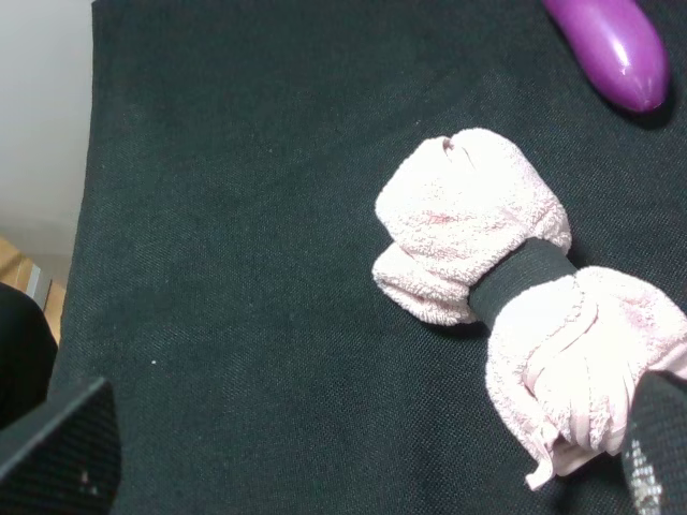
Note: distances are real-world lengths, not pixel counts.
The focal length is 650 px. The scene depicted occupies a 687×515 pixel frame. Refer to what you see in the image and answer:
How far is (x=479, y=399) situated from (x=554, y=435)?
0.212 ft

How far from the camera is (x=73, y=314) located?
43.6 cm

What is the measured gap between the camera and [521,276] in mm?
320

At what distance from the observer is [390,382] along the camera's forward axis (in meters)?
0.369

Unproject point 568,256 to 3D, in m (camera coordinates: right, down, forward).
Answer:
(0.133, 0.002, 0.388)

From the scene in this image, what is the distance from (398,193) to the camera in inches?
13.97

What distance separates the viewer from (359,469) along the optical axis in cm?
34.7

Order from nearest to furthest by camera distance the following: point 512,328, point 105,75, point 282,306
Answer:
point 512,328 < point 282,306 < point 105,75

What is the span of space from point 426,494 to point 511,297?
0.109 metres

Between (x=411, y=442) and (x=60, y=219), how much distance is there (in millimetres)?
794

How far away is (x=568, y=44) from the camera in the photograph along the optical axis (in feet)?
1.554

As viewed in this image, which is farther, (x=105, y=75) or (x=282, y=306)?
(x=105, y=75)

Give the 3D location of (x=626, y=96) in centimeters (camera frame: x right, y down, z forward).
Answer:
(17.9, -10.0, 41.7)

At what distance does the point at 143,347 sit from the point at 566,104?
0.322 m

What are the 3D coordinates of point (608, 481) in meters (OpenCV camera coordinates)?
(0.129, 0.111, 0.321)

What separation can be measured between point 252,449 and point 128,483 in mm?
72

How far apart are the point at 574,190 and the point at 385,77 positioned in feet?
0.550

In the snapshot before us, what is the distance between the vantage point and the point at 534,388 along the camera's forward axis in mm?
298

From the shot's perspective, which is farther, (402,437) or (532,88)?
(532,88)

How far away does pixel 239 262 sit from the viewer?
1.415 ft

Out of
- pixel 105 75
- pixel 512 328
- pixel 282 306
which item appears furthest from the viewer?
pixel 105 75

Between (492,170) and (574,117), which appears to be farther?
(574,117)

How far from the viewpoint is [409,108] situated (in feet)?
1.551
